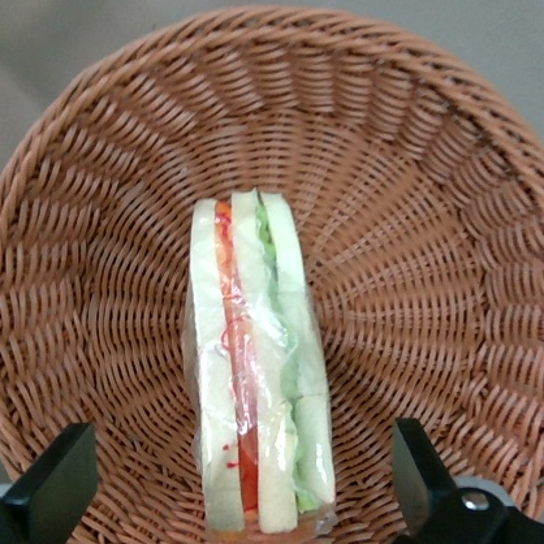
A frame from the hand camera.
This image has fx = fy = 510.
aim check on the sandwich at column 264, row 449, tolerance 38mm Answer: Yes
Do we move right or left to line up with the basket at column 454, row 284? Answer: Right
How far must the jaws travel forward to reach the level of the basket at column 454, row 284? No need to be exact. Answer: About 11cm
